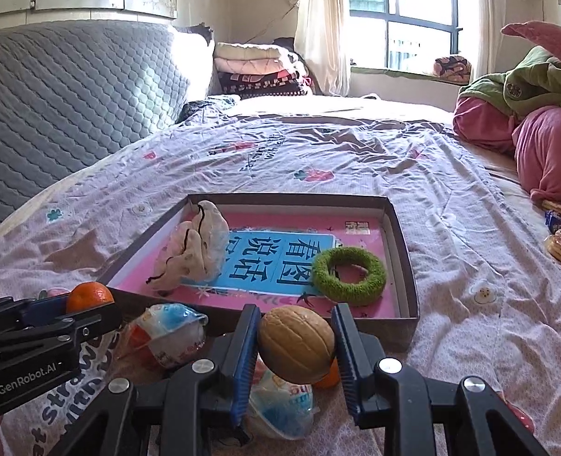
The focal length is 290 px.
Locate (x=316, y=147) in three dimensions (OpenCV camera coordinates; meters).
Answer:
(0.087, -0.198, 0.679)

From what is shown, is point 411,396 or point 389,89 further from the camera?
point 389,89

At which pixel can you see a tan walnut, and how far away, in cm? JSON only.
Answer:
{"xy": [296, 343], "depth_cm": 9.3}

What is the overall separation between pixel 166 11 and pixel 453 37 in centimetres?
322.5

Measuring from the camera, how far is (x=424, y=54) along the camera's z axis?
2710 millimetres

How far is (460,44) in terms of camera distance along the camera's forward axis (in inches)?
95.64

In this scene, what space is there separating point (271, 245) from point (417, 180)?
0.332m

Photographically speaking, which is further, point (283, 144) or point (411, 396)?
point (283, 144)

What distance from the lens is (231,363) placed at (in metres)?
0.075

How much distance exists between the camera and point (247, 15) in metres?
2.251

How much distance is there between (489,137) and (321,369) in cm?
94.2

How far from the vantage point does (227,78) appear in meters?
1.798

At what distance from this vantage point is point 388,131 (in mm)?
781

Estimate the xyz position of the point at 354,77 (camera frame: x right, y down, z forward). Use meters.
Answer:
(0.715, -1.506, 2.480)

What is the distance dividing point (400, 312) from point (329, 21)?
8.950 ft

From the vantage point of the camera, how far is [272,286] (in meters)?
0.273

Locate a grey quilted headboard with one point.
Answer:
(46, 100)

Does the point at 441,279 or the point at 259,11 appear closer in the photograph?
the point at 441,279

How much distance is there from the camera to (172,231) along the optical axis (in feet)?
1.277
